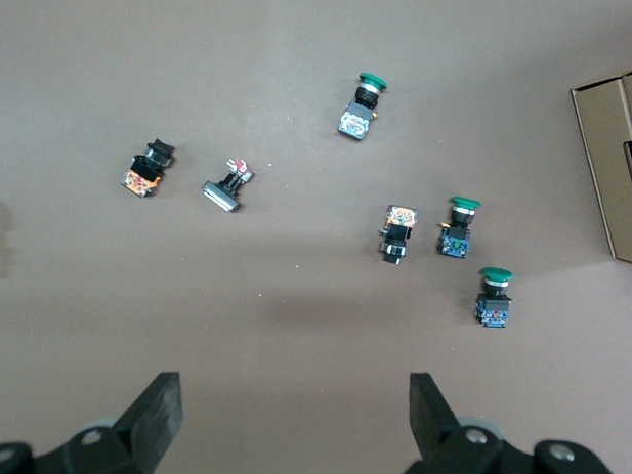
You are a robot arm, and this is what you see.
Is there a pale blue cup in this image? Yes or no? No
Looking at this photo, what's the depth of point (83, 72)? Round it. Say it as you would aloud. Twenty-one inches
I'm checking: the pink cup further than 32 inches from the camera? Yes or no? No pink cup in this image
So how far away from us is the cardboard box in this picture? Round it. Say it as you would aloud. Twenty inches
